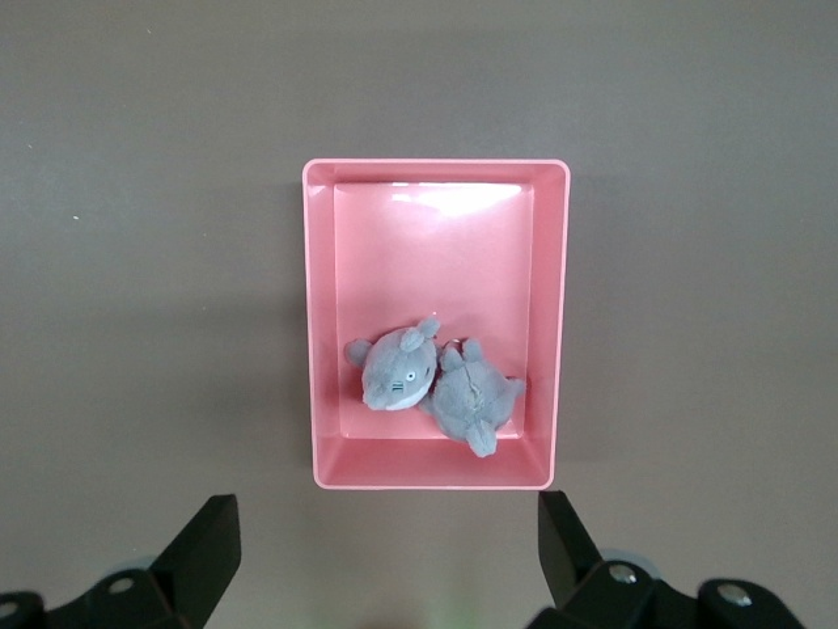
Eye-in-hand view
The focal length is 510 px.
Q1. Is the gripper horizontally offset to the right of the pink bin @ (327,328)? Format: JSON
A1. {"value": true}

Q2. In this wrist-camera shot, is the toys to the right or the left of the pink bin @ (327,328)? Format: JSON
A2. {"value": "right"}

